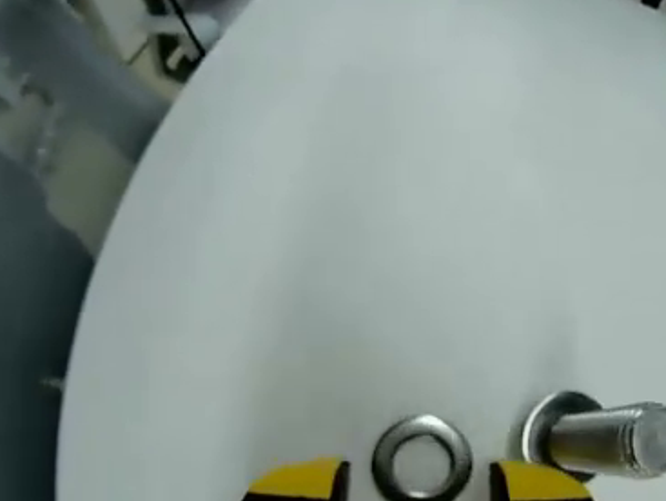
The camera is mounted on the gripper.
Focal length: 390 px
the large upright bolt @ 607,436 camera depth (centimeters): 6.5
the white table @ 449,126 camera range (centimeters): 18.5
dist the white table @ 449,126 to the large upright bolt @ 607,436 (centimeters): 16.1
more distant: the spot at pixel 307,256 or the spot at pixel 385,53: spot at pixel 385,53
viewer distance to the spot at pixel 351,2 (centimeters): 26.5
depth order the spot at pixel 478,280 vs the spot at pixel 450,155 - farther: spot at pixel 450,155
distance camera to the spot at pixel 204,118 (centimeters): 21.9
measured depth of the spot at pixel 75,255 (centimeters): 20.0
